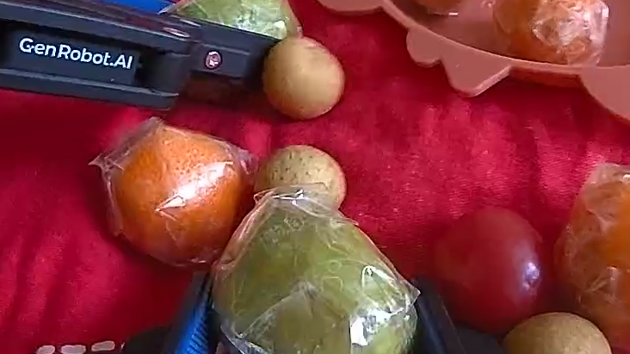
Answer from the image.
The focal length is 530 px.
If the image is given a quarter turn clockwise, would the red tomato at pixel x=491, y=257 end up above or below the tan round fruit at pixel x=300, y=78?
below
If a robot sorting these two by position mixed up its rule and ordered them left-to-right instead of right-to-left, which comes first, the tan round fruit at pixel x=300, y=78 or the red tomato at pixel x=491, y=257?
the tan round fruit
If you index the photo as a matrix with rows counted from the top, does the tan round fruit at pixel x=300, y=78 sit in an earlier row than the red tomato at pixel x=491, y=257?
yes
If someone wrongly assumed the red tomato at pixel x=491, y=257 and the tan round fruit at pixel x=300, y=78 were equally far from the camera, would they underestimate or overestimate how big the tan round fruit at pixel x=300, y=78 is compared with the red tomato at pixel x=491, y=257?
underestimate
